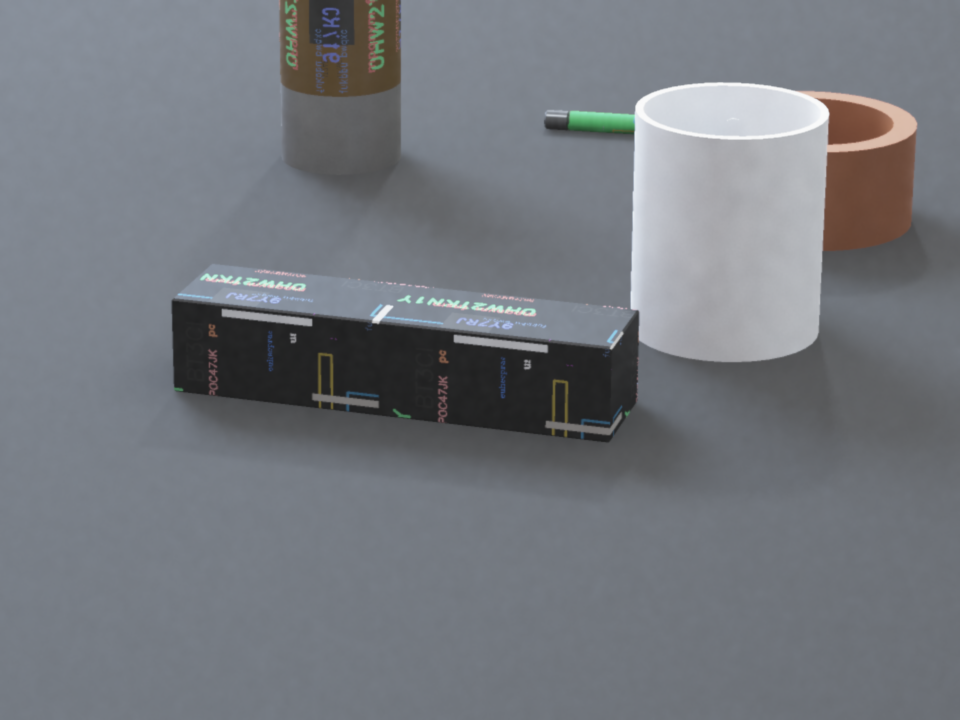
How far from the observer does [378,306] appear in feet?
4.372

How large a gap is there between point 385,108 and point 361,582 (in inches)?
19.14

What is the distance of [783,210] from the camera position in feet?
4.501

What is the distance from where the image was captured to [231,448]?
129.9cm

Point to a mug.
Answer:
(728, 220)

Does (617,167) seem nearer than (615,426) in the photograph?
No

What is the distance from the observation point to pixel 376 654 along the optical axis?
112.9 centimetres

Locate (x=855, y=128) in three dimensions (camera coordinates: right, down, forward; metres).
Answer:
(0.181, -0.111, 1.584)

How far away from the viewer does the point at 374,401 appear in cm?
132.9

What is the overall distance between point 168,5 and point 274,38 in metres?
0.096

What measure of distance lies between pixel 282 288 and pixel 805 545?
262mm

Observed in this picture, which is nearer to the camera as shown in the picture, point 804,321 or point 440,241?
point 804,321

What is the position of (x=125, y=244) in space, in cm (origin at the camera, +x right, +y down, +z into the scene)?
(-16.4, -5.4, 152.6)

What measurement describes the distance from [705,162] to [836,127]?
0.799 ft

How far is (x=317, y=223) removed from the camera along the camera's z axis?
5.106 feet

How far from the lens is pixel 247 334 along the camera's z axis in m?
1.335

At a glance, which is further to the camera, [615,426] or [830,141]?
[830,141]

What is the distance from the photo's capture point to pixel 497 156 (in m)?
1.656
